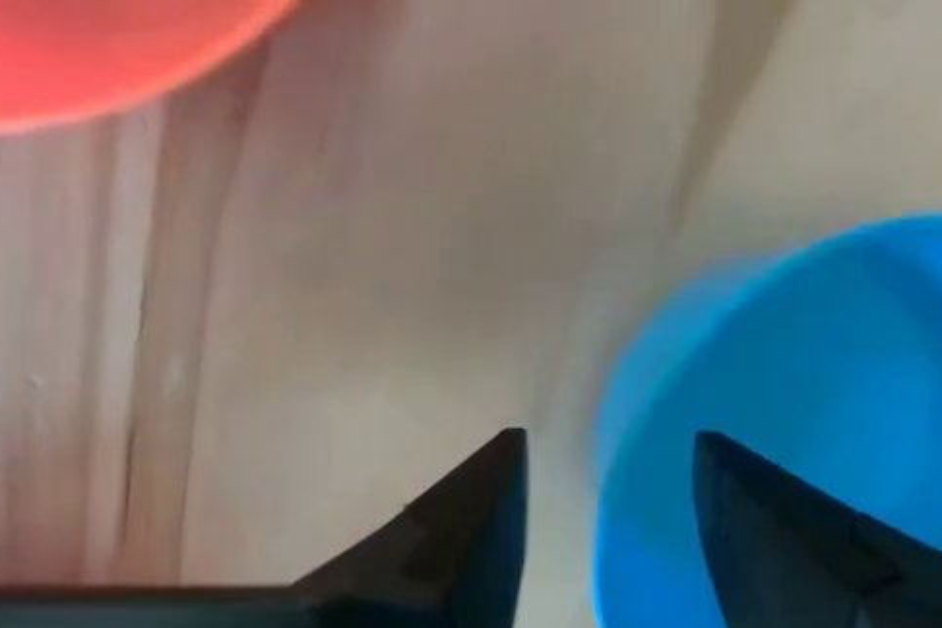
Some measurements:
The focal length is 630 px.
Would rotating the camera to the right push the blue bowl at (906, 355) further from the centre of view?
No
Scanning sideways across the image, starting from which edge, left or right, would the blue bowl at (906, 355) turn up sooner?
Right
